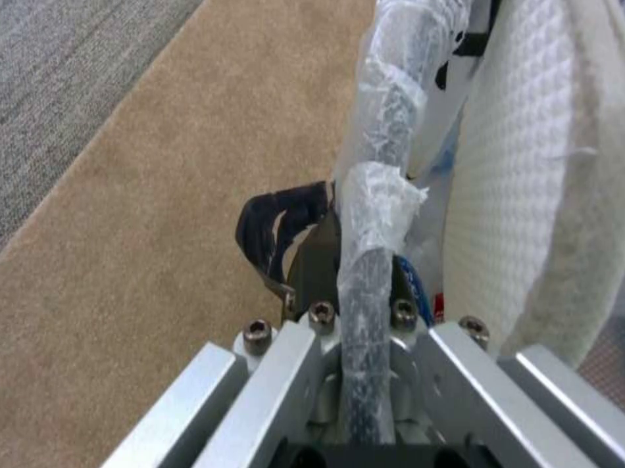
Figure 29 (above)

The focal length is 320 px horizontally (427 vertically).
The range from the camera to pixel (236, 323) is 20.8 inches.
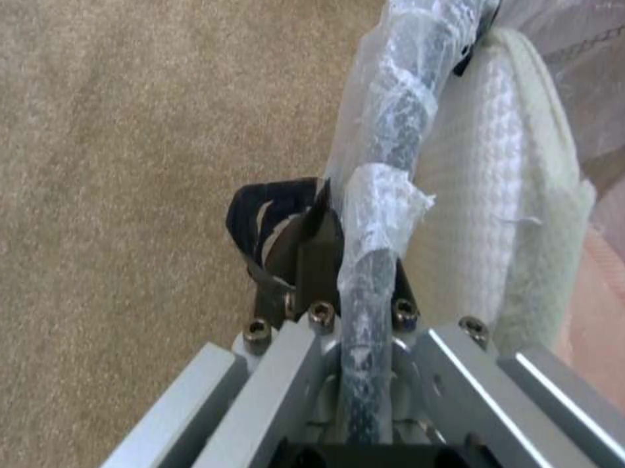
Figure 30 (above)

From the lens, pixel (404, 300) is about 4.2 inches away.
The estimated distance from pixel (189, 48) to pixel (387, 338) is 16.2 inches.
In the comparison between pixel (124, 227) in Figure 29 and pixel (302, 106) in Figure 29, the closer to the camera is pixel (124, 227) in Figure 29.
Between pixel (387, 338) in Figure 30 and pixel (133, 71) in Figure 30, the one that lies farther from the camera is pixel (133, 71) in Figure 30.
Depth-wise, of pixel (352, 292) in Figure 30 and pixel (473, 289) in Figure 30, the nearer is pixel (352, 292) in Figure 30.
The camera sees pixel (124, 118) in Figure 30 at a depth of 13.9 inches.
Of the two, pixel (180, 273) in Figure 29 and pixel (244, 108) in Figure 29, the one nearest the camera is pixel (180, 273) in Figure 29.
